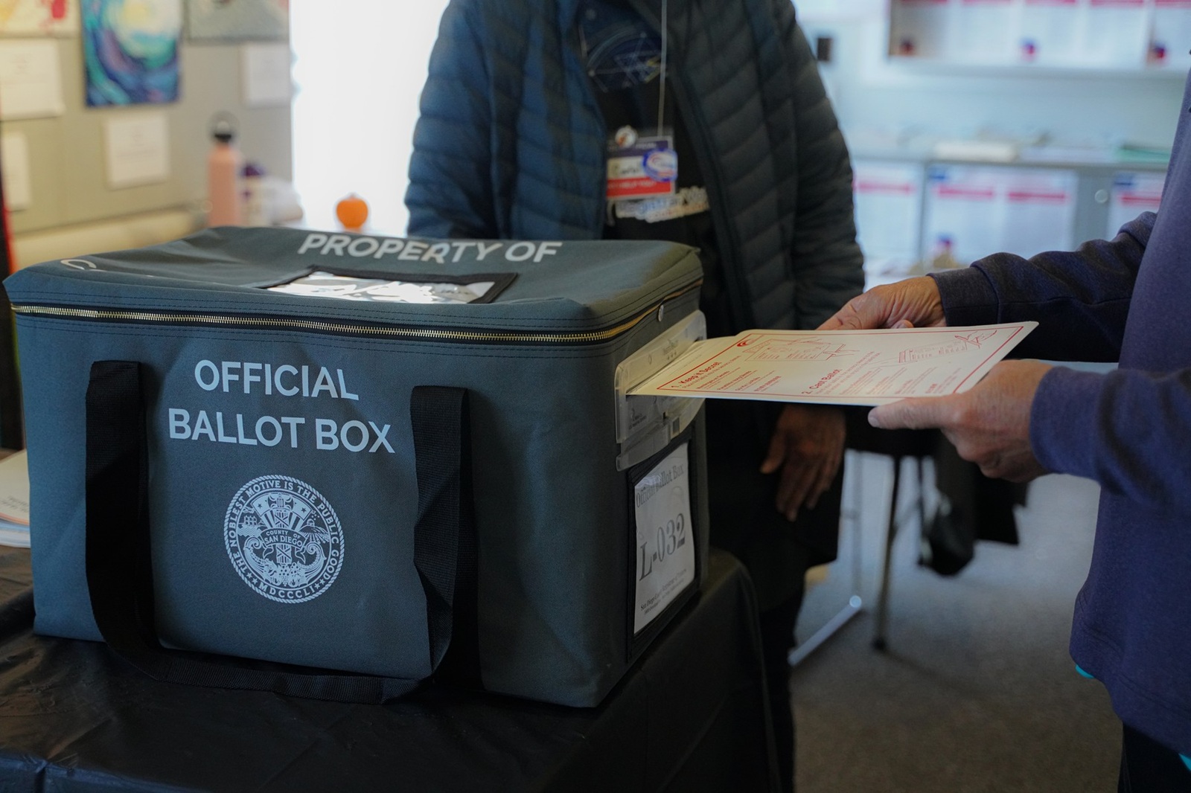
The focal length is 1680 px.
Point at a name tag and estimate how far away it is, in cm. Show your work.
Position in the image: (641, 167)
Edges: (607, 178), (677, 154)
Size in pixels = sqrt((677 - 607)^2 + (178 - 154)^2) = 74 px
Physical size ≈ 8.1 cm
Depth = focal length * physical size / size in pixels = 1680 * 8.1 / 74 = 183.9 cm
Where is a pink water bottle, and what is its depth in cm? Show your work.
Position in the image: (224, 178)
Edges: (223, 120), (225, 225)
Size in pixels = sqrt((225 - 223)^2 + (225 - 120)^2) = 105 px
Physical size ≈ 15.9 cm
Depth = focal length * physical size / size in pixels = 1680 * 15.9 / 105 = 254.4 cm
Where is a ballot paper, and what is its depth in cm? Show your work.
Position in the image: (837, 366)
Edges: (629, 390), (1036, 326)
Size in pixels = sqrt((1036 - 629)^2 + (390 - 326)^2) = 412 px
Physical size ≈ 32.3 cm
Depth = focal length * physical size / size in pixels = 1680 * 32.3 / 412 = 131.7 cm
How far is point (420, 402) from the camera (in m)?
1.276
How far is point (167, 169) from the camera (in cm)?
256.8
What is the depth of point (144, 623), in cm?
137.1
